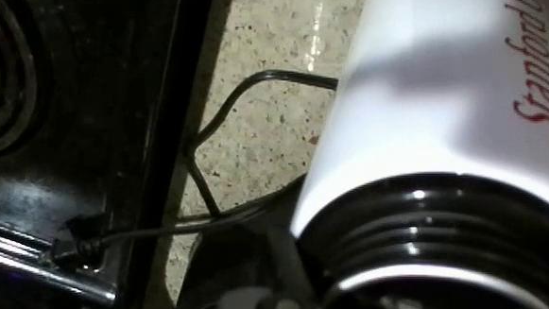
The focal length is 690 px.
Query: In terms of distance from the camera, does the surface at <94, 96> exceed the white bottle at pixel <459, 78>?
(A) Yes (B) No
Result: A
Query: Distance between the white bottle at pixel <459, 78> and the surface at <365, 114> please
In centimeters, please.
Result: 2.4cm
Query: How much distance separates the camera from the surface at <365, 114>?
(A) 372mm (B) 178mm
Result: B
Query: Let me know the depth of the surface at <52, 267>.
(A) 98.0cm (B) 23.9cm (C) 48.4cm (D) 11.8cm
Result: C
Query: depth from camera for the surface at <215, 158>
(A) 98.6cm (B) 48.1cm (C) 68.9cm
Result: B
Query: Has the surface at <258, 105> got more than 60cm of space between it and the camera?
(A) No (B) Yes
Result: A
